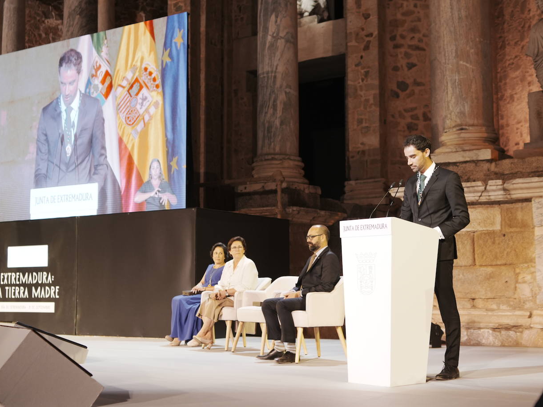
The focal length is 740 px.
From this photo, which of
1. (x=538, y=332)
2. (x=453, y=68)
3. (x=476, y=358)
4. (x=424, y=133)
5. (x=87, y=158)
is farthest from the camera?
(x=424, y=133)

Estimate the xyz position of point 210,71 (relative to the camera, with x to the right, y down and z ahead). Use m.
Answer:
(-1.18, -2.57, 14.30)

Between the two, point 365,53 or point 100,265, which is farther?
point 365,53

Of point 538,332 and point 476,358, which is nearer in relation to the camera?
point 476,358

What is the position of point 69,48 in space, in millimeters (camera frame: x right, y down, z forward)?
(-2804, -2154, 10176)

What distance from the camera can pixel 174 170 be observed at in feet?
29.6

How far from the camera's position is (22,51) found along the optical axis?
1069 centimetres

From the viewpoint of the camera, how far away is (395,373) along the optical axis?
3901 millimetres

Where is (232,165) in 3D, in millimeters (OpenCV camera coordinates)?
(-771, -749, 14651)

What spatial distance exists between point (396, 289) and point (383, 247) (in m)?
0.23

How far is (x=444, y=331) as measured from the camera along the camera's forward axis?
6890 mm

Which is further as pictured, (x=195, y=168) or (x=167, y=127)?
(x=195, y=168)

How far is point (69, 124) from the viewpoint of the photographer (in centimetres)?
1000

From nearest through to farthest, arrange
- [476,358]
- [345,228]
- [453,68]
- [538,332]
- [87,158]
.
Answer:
[345,228]
[476,358]
[538,332]
[453,68]
[87,158]

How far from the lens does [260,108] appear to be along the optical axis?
11718 mm

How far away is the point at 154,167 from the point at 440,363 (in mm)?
5045

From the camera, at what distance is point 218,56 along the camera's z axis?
1456cm

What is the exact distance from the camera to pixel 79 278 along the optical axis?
30.2 feet

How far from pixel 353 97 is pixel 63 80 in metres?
4.93

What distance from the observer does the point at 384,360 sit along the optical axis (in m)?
3.89

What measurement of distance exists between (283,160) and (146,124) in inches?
108

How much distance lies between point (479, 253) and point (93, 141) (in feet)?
17.4

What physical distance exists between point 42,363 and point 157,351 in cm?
371
